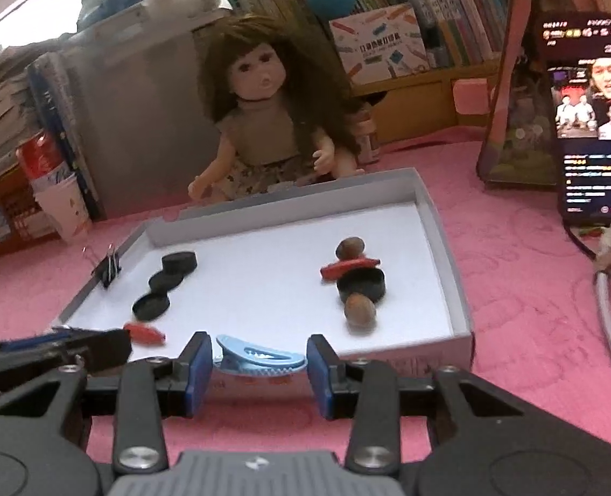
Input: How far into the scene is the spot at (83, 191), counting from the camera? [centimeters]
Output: ~57.8 centimeters
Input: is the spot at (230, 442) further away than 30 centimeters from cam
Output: no
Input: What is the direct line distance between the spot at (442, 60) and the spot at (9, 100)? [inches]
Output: ~25.9 inches
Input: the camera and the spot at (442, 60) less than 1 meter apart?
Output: yes
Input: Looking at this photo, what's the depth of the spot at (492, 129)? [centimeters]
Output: ~33.7 centimeters
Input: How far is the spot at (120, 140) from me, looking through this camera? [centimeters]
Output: ~55.9 centimeters
